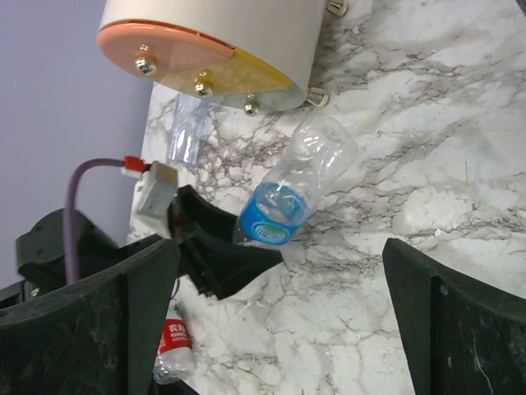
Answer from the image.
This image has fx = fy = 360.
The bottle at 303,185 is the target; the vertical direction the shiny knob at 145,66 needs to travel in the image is down.
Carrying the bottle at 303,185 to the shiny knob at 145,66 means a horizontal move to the left in the frame.
